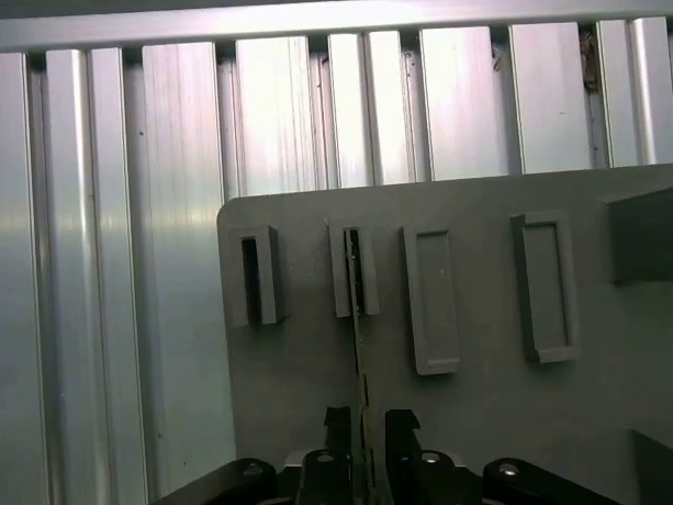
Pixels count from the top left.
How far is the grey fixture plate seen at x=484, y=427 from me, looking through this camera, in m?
~0.17 m.

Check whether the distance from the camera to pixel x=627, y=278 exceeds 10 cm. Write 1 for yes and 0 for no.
1

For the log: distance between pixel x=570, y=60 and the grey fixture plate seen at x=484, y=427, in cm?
~16 cm.

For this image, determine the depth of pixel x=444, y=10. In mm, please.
~189 mm.

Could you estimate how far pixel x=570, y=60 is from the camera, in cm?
~19 cm.

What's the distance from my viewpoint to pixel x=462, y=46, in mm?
~189 mm.

